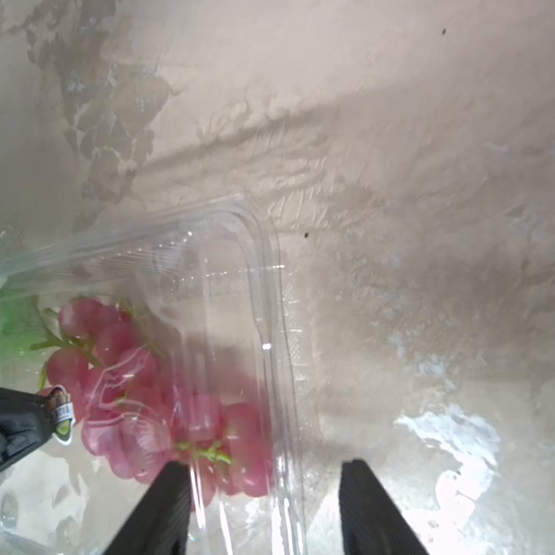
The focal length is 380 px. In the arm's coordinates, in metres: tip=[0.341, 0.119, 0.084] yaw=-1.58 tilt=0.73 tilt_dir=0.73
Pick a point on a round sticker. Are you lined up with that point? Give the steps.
Round sticker: pixel (62, 410)
Going straight down, the gripper lands at: (357, 413)
Error right in the image ≈ -0.109 m
Error up in the image ≈ -0.001 m
Image right, in the arm's axes = (cos(yaw), sin(yaw)) = (cos(-1.58), sin(-1.58)) = (-0.009, -1.000)
Image up, in the arm's axes = (-sin(yaw), cos(yaw)) = (1.000, -0.009)
Move = error right × image right + error up × image up = -0.109 × (-0.009, -1.000) + (-0.001) × (1.000, -0.009) = (0.000, 0.109) m
Goal = tip + move = (0.341, 0.119) + (0.000, 0.109) = (0.341, 0.228) m
Distance to move = √(0.000² + 0.109²) = 0.109 m
Lined up (within 0.02 m)? 0.109 ≥ 0.02, so no
